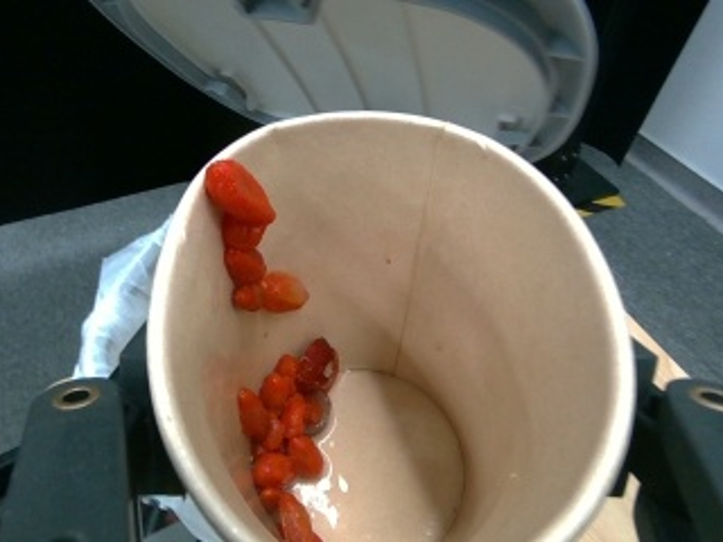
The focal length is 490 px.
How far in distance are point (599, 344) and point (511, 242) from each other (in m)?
0.03

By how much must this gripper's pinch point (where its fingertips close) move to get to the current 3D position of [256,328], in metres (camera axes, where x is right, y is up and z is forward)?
(-0.027, -0.008, 0.012)

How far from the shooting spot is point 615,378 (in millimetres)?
73

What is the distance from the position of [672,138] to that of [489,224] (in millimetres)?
1802

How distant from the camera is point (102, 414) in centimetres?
6.2

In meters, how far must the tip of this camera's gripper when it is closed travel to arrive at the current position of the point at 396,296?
0.04

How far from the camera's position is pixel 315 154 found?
0.10m

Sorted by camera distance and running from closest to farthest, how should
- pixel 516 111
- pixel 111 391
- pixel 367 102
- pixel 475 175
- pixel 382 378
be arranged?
pixel 111 391 → pixel 475 175 → pixel 382 378 → pixel 516 111 → pixel 367 102

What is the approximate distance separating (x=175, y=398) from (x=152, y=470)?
0.02 meters

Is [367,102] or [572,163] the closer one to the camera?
[367,102]

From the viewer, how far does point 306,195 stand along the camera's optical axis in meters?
0.12

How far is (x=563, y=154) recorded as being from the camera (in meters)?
1.56

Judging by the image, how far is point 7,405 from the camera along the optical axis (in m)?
1.08

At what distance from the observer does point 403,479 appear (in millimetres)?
151

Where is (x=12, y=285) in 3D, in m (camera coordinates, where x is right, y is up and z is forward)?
(-1.007, -0.042, 1.331)

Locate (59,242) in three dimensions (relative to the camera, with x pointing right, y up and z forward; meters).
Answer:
(-0.937, 0.088, 1.449)

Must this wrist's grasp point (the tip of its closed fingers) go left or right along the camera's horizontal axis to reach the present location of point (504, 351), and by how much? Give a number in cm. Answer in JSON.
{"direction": "right", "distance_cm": 3.3}

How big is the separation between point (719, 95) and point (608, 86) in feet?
1.05

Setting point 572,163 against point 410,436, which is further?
point 572,163

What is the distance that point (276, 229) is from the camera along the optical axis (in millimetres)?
116

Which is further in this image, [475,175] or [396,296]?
[396,296]

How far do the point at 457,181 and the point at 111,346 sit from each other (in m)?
0.19

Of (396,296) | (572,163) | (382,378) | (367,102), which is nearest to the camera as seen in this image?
(396,296)

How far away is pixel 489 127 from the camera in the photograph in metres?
0.23

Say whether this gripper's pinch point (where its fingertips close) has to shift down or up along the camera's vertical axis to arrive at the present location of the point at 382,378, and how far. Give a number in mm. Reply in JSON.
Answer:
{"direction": "down", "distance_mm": 32}

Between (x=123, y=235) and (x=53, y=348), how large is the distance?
0.42 m

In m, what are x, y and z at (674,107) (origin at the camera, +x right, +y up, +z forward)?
(0.942, 0.496, 1.555)
